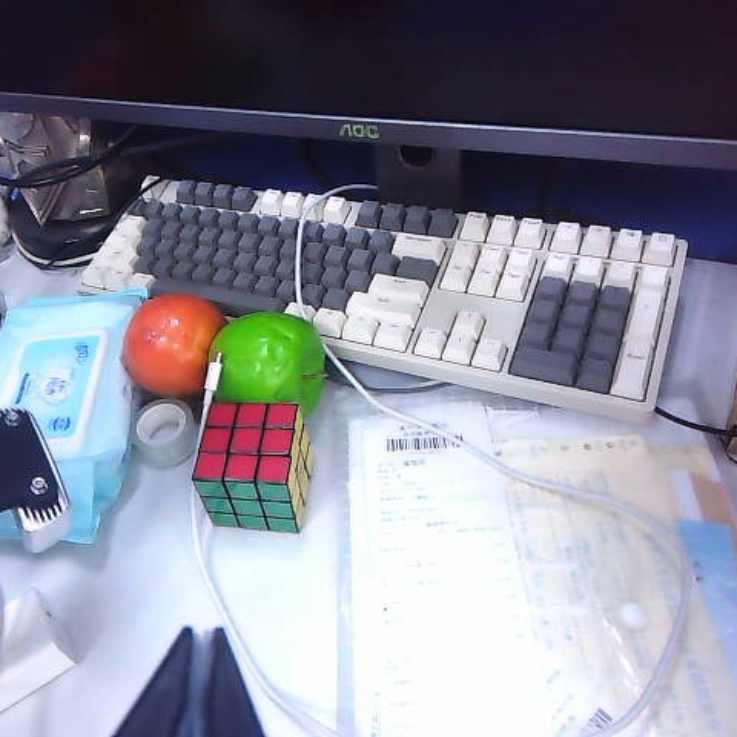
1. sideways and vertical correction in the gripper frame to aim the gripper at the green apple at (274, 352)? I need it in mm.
7 mm to the right; 141 mm down.
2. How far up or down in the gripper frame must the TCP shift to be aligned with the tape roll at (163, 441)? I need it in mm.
214 mm down.
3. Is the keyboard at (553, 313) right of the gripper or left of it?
Right.
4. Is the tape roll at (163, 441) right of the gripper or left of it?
Left.
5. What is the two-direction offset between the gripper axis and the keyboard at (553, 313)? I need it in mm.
187 mm to the right; 127 mm down.
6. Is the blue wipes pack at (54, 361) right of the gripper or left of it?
Left.
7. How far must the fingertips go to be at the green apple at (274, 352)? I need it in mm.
Approximately 348 mm.
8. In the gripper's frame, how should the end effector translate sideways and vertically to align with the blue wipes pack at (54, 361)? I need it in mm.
156 mm to the left; 185 mm down.
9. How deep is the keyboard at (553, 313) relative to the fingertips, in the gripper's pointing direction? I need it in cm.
Approximately 34.6 cm.
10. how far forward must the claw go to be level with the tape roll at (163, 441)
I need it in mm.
Approximately 320 mm.
